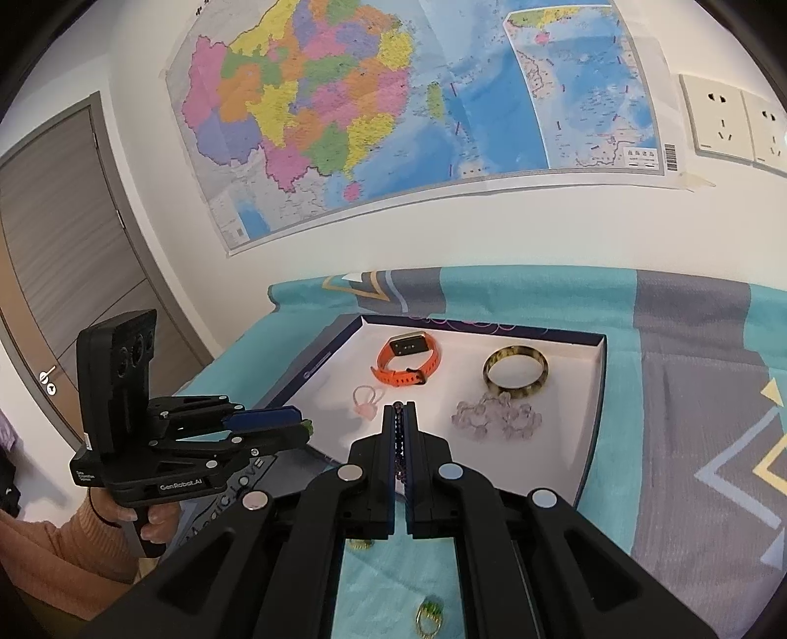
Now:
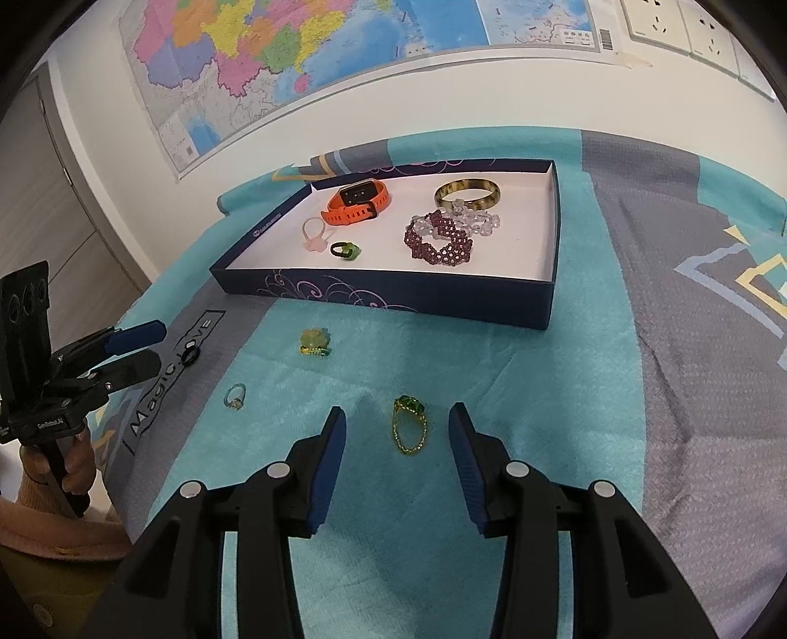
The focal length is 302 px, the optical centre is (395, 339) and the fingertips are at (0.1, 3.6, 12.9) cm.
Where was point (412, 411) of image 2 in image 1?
[431, 617]
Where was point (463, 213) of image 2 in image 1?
[508, 405]
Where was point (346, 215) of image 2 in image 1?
[395, 379]
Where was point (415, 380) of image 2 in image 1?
[441, 586]
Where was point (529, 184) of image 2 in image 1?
[578, 355]
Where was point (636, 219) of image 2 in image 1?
[674, 402]
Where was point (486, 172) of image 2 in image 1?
[536, 340]
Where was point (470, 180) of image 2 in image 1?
[520, 347]
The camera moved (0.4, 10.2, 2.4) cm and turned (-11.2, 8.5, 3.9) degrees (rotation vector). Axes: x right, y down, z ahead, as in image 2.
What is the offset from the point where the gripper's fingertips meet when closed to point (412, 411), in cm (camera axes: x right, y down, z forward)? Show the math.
Same point in image 1: (431, 617)
Lens distortion: too large to triangulate
Depth by eye ≈ 13.4 cm
Right of the camera = (x − centre x) × depth / focal length = (412 − 395) × 13.4 / 302 = 0.8 cm
Down from the camera = (y − centre y) × depth / focal length = (411 − 339) × 13.4 / 302 = 3.2 cm
From the fingertips = (right, down, depth) − fingertips = (0.8, 3.2, 13.4) − (0.1, 3.6, 12.9) = (0.7, -0.4, 0.5) cm
Between the fingers? maybe
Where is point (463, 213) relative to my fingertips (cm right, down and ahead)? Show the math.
Same point in image 1: (508, 405)
Lens distortion: too large to triangulate
Depth by eye ≈ 21.0 cm
Right of the camera ≈ 5.1 cm
Down from the camera ≈ -9.6 cm
From the fingertips = (right, down, depth) − fingertips = (5.1, -9.6, 21.0) − (0.1, 3.6, 12.9) = (5.0, -13.2, 8.1) cm
Between the fingers? no
